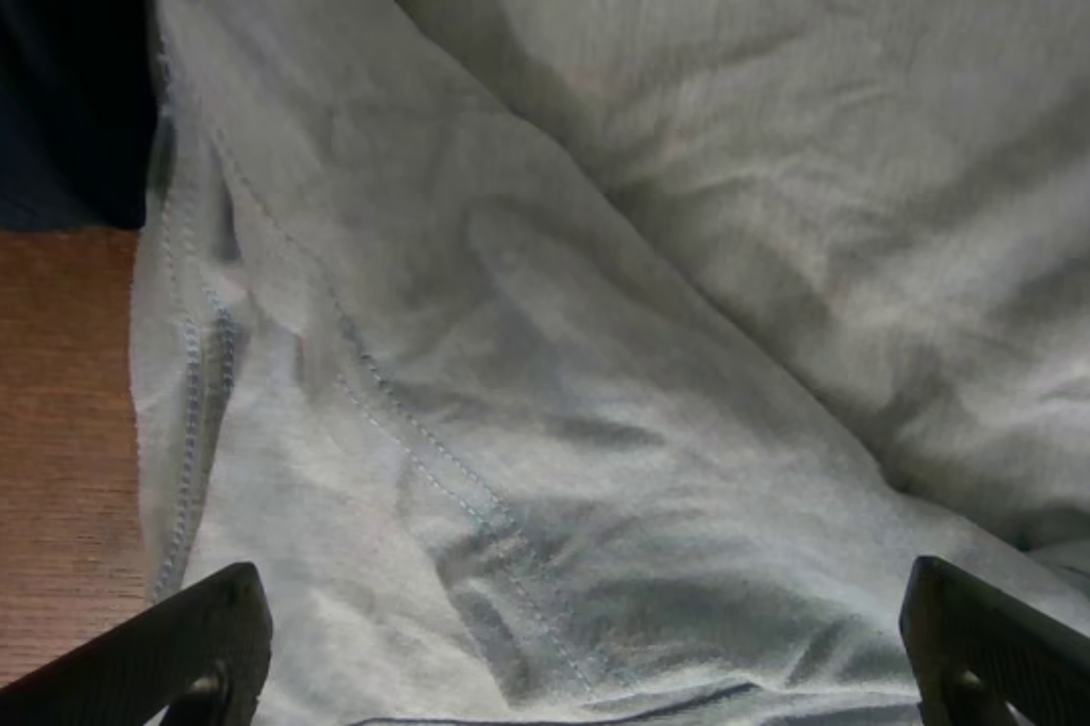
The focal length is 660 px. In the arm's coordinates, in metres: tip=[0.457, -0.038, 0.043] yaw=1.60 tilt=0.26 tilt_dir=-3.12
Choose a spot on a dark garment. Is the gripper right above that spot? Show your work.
Dark garment: at (49, 99)
Going straight down, the gripper lands at: (586, 490)
Offset right in the picture ≈ -0.083 m
Offset up in the picture ≈ 0.071 m
Picture right, in the arm's axes = (cos(yaw), sin(yaw)) = (cos(1.60), sin(1.60)) = (-0.029, 1.000)
Picture up, in the arm's axes = (-sin(yaw), cos(yaw)) = (-1.000, -0.029)
Move = offset right × picture right + offset up × picture up = -0.083 × (-0.029, 1.000) + 0.071 × (-1.000, -0.029) = (-0.069, -0.085) m
Goal = tip + move = (0.457, -0.038) + (-0.069, -0.085) = (0.388, -0.123) m
Length of the move = √((-0.069)² + (-0.085)²) = 0.109 m
Lined up (within 0.02 m)? 0.109 ≥ 0.02, so no
